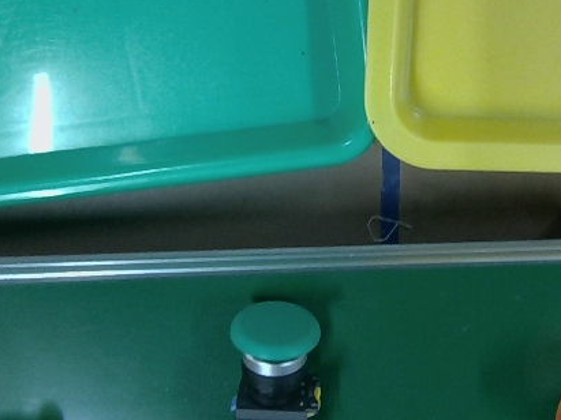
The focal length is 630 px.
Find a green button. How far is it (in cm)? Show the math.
Location: (276, 332)
Edges: (231, 332), (320, 332)
Size in the image = 320 − 231 = 89 px
Physical size ≈ 3.9 cm
Depth = focal length × physical size / size in the image = 630 × 3.9 / 89 = 27.6 cm
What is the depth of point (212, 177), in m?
0.318
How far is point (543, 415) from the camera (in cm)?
31.2
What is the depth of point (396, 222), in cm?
35.2
